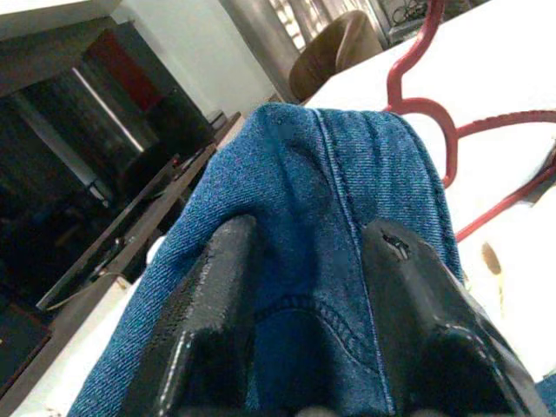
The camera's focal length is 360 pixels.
Q: Estimate the true distance between the spot at pixel (497, 56) and the spot at pixel (212, 195).
A: 21 inches
Q: 40 inches: is the spot at pixel (479, 66) farther than that from the camera? Yes or no?
A: No
Q: how far apart the spot at pixel (479, 66) and the spot at pixel (383, 239)
A: 20 inches
Q: Camera distance of the spot at pixel (212, 195)?
A: 4 inches
